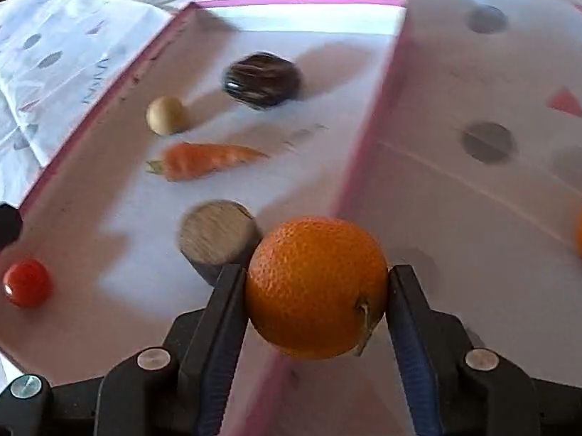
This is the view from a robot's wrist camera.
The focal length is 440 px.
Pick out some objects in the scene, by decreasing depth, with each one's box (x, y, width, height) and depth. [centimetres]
- beige round nut: [146, 96, 43, 40], 26.1 cm
- dark brown round object: [222, 52, 79, 57], 24.9 cm
- small orange carrot: [147, 142, 121, 40], 23.3 cm
- red cherry tomato: [3, 259, 50, 49], 19.2 cm
- dark brown round object: [177, 200, 85, 86], 18.5 cm

